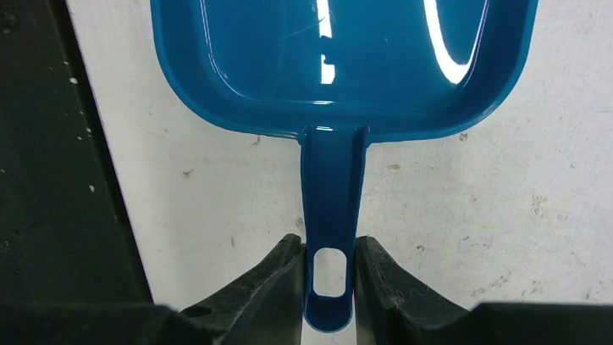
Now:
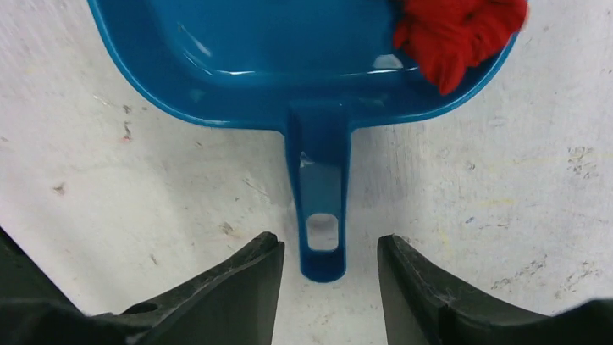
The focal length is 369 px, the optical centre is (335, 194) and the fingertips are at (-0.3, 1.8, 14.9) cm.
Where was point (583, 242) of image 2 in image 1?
[535, 265]
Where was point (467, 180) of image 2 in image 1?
[470, 209]
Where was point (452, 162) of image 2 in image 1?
[463, 194]
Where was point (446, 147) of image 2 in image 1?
[461, 183]
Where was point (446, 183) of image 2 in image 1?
[456, 209]
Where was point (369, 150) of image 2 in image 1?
[413, 178]
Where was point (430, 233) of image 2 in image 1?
[439, 245]
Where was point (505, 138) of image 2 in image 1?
[497, 183]
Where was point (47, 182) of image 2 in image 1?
[180, 167]
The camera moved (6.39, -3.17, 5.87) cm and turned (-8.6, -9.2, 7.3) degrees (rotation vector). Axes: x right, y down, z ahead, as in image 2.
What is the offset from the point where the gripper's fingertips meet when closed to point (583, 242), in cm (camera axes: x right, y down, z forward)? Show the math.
Match in image 1: (535, 265)
Lens distortion: small
With the camera's turn undone = (535, 265) rotated by (8.6, 9.2, -7.3) degrees = (621, 181)
Shift in y = 181 - 242 = -61 px
Pixels from centre = 181 - 194 = -13 px
Depth = (focal length * move down - pixels from centre * move ahead) / shift = (369 * (-3.17) - (-13) * 5.87) / (-61) = (-1169.73 - (-76.31)) / (-61) = -1093.42 / (-61) = 17.9 cm
Right of the camera ≈ 12.2 cm
Down from the camera ≈ 2.4 cm
From the fingertips = (right, down, depth) - fingertips = (12.2, 2.4, 17.9) - (-0.3, 1.8, 14.9) = (12.5, 0.6, 3.0) cm
Between the fingers? no
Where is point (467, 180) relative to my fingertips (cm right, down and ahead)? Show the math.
Match in image 1: (470, 209)
Lens distortion: small
With the camera's turn undone = (470, 209) rotated by (8.6, 9.2, -7.3) degrees = (541, 130)
Shift in x = 541 - 467 = 74 px
Pixels from centre = 541 - 335 = 206 px
Depth = (focal length * move right - pixels from centre * move ahead) / shift = (369 * 6.39 - 206 * 5.87) / 74 = (2357.91 - 1209.22) / 74 = 1148.69 / 74 = 15.5 cm
Right of the camera = (x - centre x) * depth / focal length = (467 - 335) * 15.5 / 369 = 5.5 cm
Down from the camera = (y - centre y) * depth / focal length = (180 - 194) * 15.5 / 369 = -0.6 cm
From the fingertips = (right, down, depth) - fingertips = (5.5, -0.6, 15.5) - (-0.3, 1.8, 14.9) = (5.8, -2.4, 0.6) cm
Between the fingers? no
